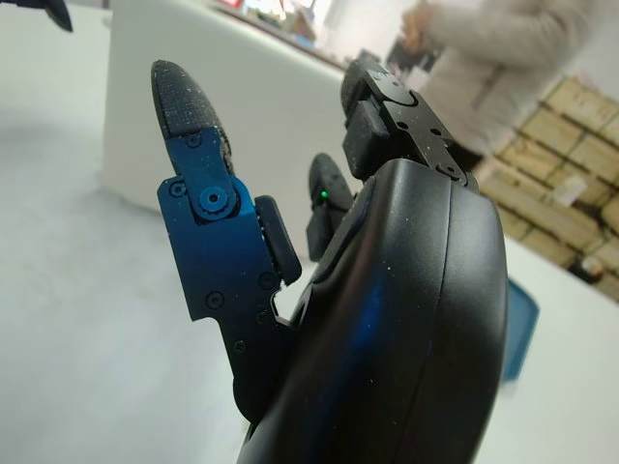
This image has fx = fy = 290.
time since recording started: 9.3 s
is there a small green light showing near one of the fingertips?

yes, there is

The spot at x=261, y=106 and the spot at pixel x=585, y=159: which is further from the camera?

spot at pixel x=585, y=159

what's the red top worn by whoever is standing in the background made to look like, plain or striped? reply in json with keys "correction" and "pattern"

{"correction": "the top isn't red, it's a pale whitish or beige colour", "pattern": "looks plain, though it's blurry"}

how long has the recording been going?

it's been going for 9.3 seconds.

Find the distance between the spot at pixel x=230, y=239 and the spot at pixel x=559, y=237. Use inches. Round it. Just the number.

131

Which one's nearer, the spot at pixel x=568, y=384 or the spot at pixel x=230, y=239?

spot at pixel x=230, y=239

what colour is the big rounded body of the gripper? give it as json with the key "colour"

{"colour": "black"}

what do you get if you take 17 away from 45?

45 minus 17 is 28.

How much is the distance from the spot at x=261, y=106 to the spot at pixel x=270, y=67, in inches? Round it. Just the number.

1

